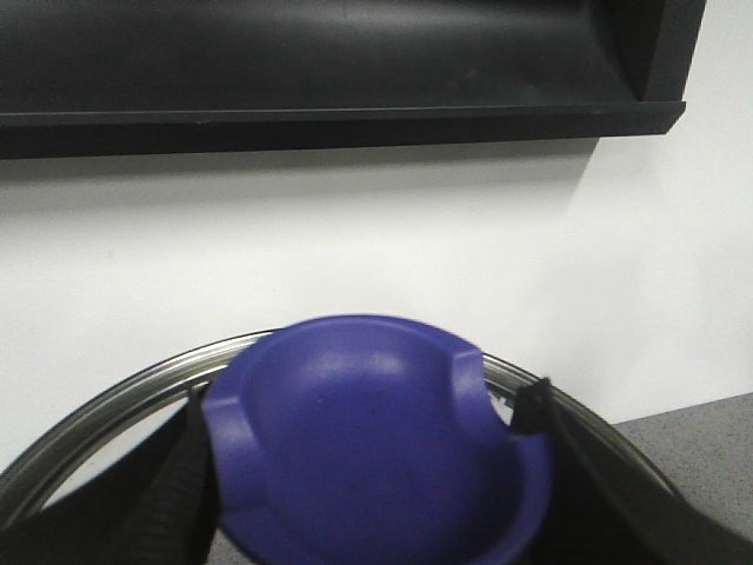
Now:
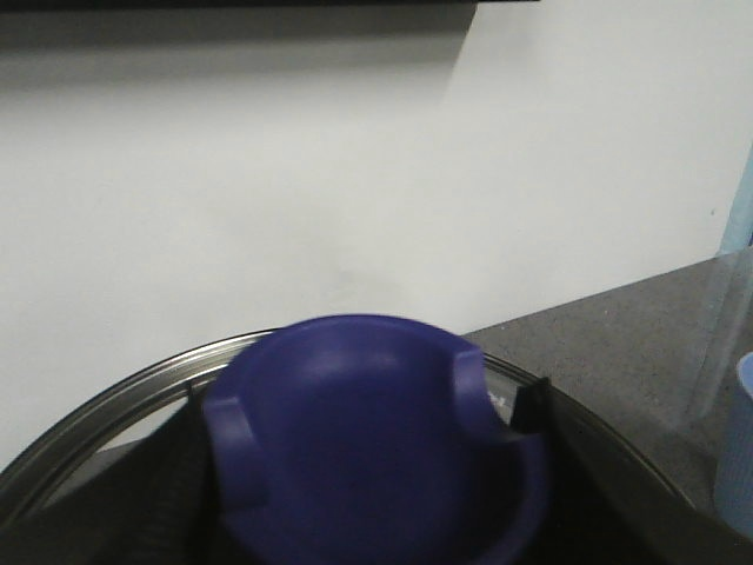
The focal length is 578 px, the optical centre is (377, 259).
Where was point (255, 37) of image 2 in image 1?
[409, 159]
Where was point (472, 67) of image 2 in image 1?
[594, 185]
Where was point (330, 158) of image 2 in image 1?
[460, 260]
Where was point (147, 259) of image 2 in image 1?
hidden
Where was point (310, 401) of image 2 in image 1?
moved
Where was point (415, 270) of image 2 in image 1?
[528, 365]
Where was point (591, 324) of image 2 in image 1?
[703, 434]
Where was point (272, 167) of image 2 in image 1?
[410, 266]
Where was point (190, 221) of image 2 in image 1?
[337, 309]
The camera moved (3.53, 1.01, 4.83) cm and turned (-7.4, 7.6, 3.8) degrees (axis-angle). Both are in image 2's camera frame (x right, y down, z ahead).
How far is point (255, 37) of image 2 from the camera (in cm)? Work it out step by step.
Same point in image 1: (409, 159)
Lens distortion: small
Corrected for the turn = (409, 159) rotated by (7.4, -7.6, -3.8) degrees = (322, 80)
Shift in x = 322 - 255 = 67 px
Pixels from centre = 322 - 377 = -55 px
Depth = (focal length * move right - pixels from centre * move ahead) / shift = (578 * 3.53 - (-55) * 4.83) / 67 = (2040.34 - (-265.65)) / 67 = 2305.99 / 67 = 34.4 cm
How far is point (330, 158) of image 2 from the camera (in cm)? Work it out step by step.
Same point in image 1: (460, 260)
Lens distortion: small
Corrected for the turn = (460, 260) rotated by (7.4, -7.6, -3.8) degrees = (380, 182)
Shift in x = 380 - 330 = 50 px
Pixels from centre = 380 - 377 = 3 px
Depth = (focal length * move right - pixels from centre * move ahead) / shift = (578 * 3.53 - 3 * 4.83) / 50 = (2040.34 - 14.49) / 50 = 2025.85 / 50 = 40.5 cm
